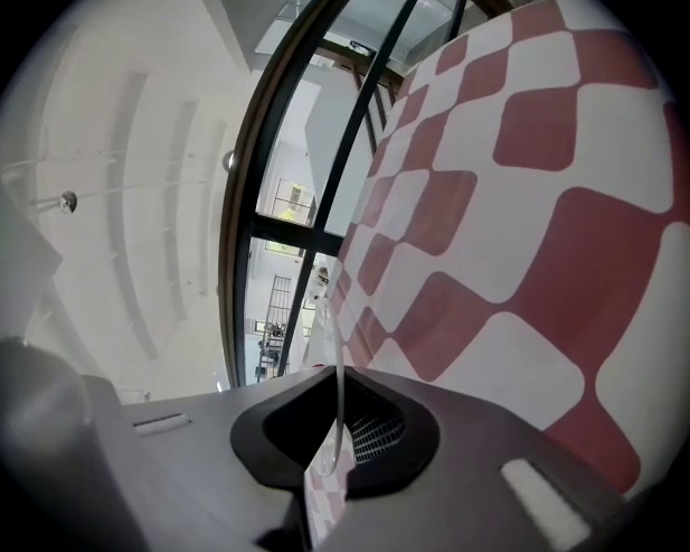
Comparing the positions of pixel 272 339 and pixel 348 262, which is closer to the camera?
pixel 348 262

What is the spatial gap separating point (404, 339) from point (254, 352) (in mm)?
6063

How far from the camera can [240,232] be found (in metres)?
0.367

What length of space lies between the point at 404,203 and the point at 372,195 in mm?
99

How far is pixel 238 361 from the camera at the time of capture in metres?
0.554

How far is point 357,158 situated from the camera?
5.258 ft

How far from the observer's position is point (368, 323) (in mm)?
221

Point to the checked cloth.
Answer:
(519, 216)

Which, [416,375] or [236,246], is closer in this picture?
[416,375]

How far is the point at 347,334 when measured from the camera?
271 millimetres

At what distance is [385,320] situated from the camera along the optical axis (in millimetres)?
190

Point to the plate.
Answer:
[338,373]

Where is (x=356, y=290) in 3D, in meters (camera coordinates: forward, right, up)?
(0.273, 0.018, -0.024)

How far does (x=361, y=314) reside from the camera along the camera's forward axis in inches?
9.48

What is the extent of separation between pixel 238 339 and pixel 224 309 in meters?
0.140

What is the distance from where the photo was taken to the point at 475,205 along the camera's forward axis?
0.110 metres

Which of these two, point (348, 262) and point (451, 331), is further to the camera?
point (348, 262)

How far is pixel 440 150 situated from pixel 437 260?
0.412 ft

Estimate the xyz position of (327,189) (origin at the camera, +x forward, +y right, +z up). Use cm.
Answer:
(39.2, -4.3, 21.3)
